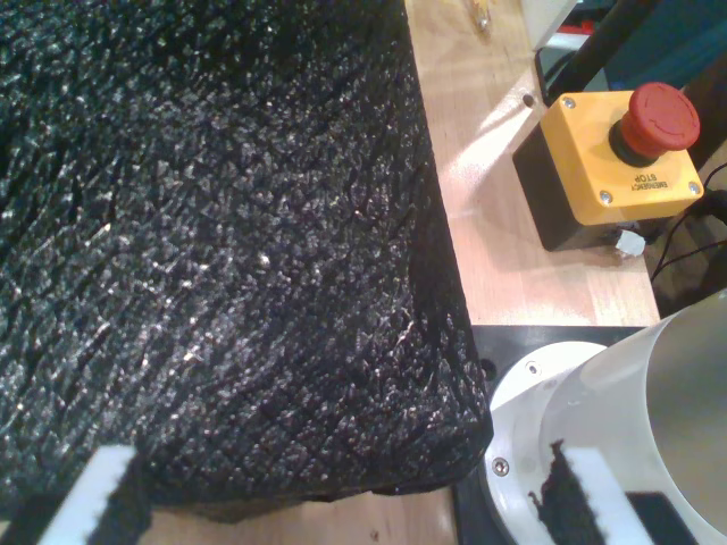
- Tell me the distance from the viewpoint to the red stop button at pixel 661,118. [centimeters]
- Approx. 34.0cm.
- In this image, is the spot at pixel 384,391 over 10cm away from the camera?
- Yes.
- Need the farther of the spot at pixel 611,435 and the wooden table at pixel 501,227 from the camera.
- The wooden table at pixel 501,227.
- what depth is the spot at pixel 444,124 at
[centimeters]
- Approx. 41.4cm.
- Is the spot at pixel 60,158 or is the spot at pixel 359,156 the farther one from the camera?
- The spot at pixel 359,156.
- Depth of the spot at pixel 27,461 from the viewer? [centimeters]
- Approx. 20.3cm.
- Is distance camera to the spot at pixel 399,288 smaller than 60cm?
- Yes.
